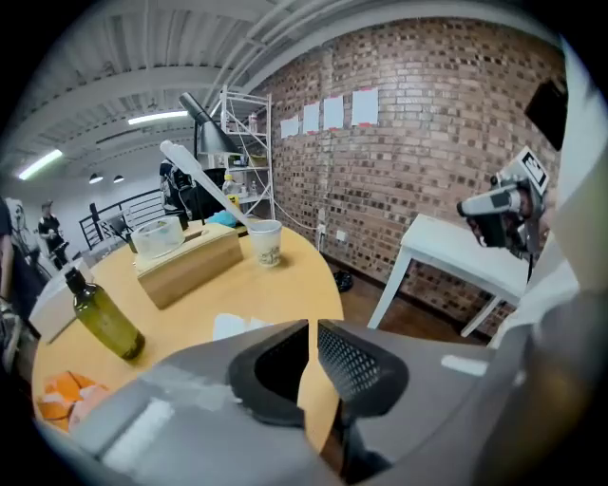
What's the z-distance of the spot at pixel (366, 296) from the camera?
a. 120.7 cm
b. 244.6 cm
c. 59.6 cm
a.
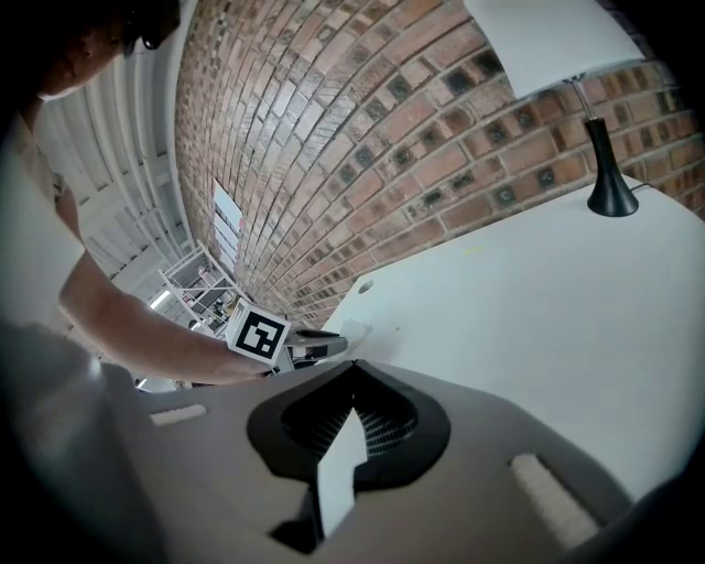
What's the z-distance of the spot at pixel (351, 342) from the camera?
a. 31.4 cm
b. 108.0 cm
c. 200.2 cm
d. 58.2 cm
a.
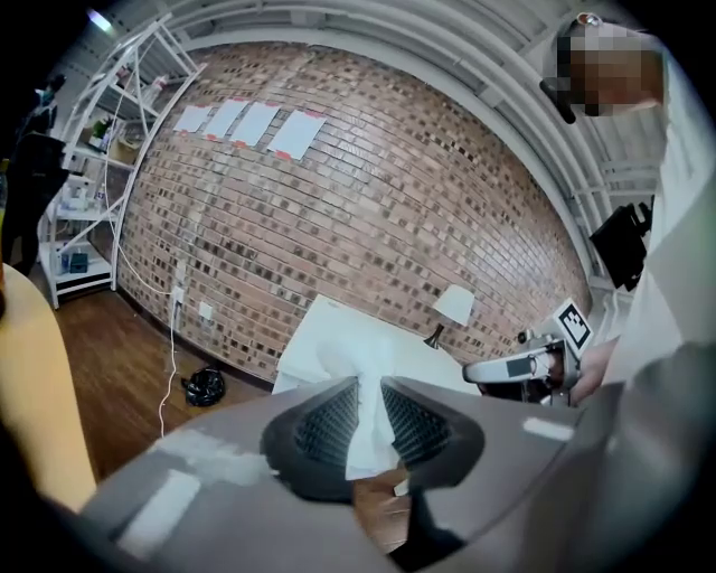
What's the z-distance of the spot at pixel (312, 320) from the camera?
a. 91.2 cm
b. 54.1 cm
b.
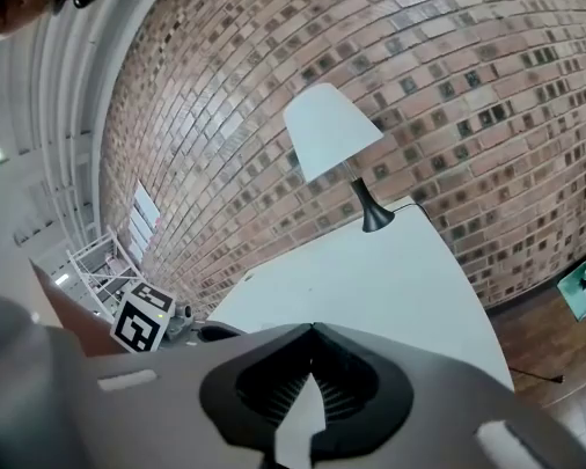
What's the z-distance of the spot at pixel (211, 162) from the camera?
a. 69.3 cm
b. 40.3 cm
a.
